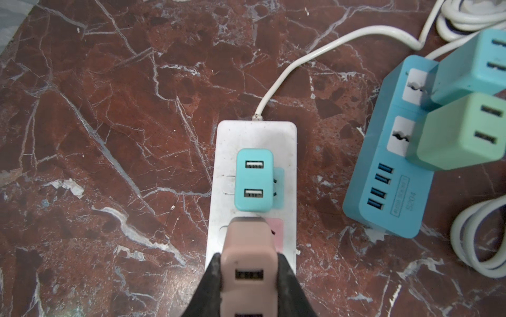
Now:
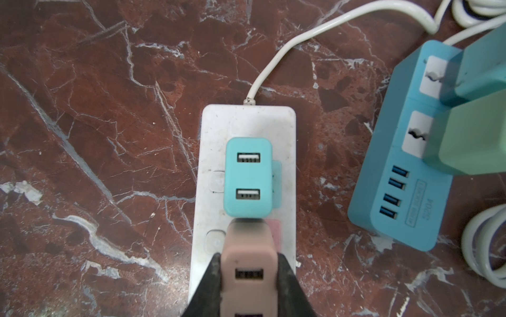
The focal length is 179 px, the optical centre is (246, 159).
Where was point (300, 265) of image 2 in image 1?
[299, 252]
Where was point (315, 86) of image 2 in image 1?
[313, 97]
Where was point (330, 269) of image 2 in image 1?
[327, 257]
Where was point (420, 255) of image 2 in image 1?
[411, 247]
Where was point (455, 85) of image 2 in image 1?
[431, 93]
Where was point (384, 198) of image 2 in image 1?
[371, 191]
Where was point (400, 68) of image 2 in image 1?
[387, 79]
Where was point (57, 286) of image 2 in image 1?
[94, 266]
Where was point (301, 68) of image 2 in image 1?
[300, 81]
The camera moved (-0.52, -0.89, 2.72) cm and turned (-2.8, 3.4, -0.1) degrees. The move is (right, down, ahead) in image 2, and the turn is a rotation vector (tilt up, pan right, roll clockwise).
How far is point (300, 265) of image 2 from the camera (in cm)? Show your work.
In image 1: (299, 252)
Lens distortion: small, but non-square pixels can throw off triangulation
Depth ≈ 15.8 cm
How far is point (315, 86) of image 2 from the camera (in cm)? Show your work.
In image 1: (313, 97)
Lens distortion: small
Without the rotation = (313, 97) rotated by (2.8, -3.4, 0.1) degrees = (302, 89)
Shift in x = 302 - 315 = -13 px
Pixels from centre = 302 - 246 = 56 px
Depth = (focal length * move right - pixels from centre * move ahead) / shift = (179 * (-0.52) - 56 * 2.72) / (-13) = (-93.08 - 152.32) / (-13) = -245.4 / (-13) = 18.9 cm
